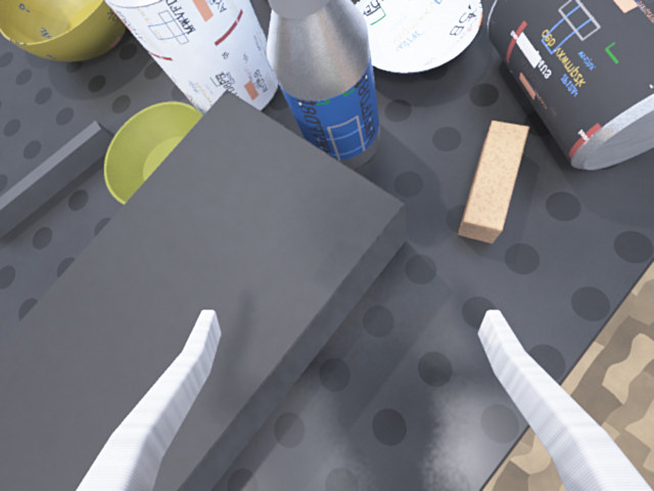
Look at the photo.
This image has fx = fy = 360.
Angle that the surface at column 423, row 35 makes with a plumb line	90 deg
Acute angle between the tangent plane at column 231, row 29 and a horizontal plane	90 deg
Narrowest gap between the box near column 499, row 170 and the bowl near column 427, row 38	54 millimeters
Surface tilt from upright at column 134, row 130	38 deg
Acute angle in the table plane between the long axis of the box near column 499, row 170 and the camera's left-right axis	70 deg
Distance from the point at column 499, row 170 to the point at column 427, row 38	127 millimeters
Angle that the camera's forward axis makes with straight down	21 deg
